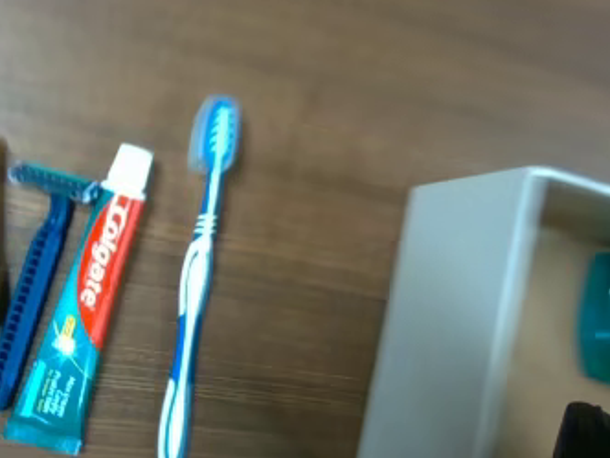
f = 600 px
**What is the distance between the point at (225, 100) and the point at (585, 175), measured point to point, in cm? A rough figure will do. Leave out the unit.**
23

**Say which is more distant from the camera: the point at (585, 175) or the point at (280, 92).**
point at (585, 175)

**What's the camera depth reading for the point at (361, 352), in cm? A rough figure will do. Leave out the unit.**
33

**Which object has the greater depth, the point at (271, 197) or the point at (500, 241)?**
point at (271, 197)

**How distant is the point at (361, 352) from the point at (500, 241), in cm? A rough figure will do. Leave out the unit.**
11

